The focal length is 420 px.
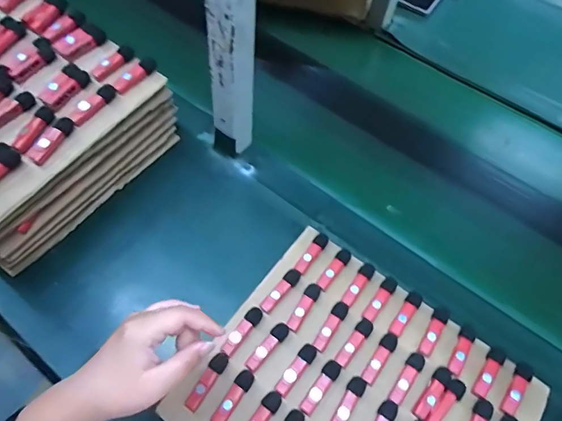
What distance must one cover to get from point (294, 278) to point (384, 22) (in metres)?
0.59

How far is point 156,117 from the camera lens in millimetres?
599

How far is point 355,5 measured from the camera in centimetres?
82.9

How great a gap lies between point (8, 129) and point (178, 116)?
0.732 feet

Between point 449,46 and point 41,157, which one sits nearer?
point 41,157

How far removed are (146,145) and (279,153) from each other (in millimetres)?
195

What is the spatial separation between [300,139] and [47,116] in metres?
0.36

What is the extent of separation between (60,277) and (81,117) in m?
0.22

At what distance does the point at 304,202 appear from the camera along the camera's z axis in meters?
0.63

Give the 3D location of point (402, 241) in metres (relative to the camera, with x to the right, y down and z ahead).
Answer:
(0.174, 0.044, 0.605)

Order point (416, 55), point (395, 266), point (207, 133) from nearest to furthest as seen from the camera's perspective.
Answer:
point (395, 266), point (207, 133), point (416, 55)

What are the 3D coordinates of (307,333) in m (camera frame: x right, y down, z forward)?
(0.033, 0.151, 0.515)

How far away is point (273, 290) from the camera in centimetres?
54.3

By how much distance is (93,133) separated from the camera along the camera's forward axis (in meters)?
0.53

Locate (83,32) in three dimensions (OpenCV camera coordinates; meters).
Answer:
(-0.266, -0.241, 0.570)

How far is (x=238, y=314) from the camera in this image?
0.53 meters

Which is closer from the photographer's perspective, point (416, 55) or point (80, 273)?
point (80, 273)

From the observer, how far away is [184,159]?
65.9 centimetres

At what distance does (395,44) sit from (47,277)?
0.77m

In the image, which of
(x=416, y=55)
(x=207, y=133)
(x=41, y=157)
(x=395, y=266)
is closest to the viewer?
(x=41, y=157)

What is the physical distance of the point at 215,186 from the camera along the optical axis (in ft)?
2.11

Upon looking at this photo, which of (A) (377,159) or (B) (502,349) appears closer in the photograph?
(B) (502,349)

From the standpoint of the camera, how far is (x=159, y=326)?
0.34m
